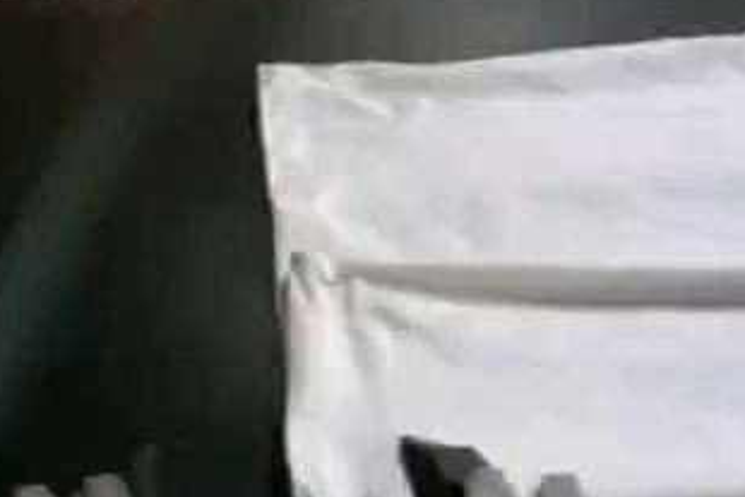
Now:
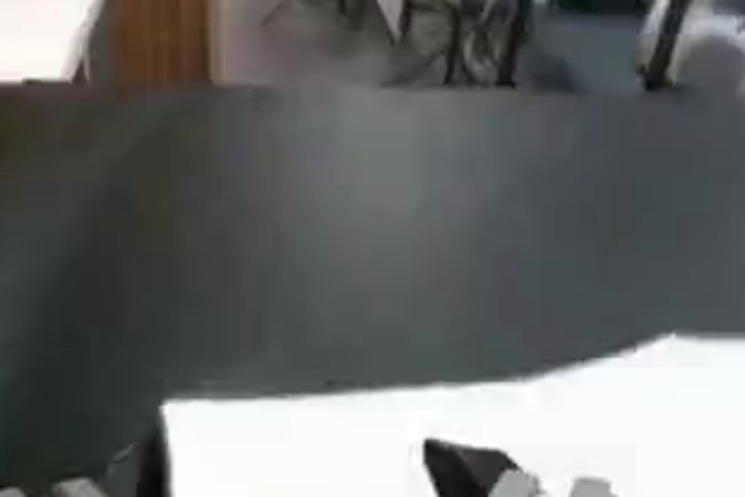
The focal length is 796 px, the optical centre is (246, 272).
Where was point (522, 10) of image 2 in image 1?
out of view
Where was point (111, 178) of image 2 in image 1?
[202, 51]
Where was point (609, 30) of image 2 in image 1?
out of view
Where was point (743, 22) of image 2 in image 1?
out of view
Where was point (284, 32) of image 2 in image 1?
out of view
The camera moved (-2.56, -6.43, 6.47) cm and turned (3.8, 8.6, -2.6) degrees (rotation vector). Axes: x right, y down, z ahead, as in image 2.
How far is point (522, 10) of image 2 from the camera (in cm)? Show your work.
Match in image 1: out of view, so can't triangulate
Estimated depth ≈ 226.4 cm
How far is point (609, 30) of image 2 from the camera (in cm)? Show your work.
Match in image 1: out of view, so can't triangulate
Estimated depth ≈ 346.2 cm
